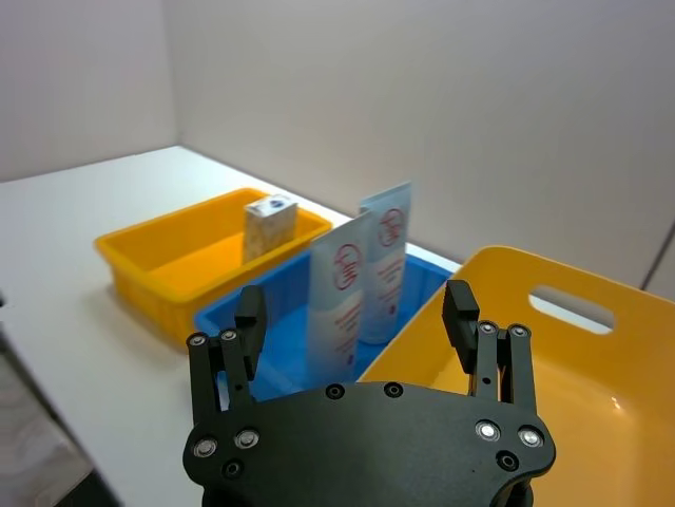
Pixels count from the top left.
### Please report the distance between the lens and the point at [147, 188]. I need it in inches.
~30.7 inches.

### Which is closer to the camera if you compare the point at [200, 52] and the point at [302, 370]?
The point at [302, 370].

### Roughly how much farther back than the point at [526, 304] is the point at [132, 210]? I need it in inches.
~12.0 inches.

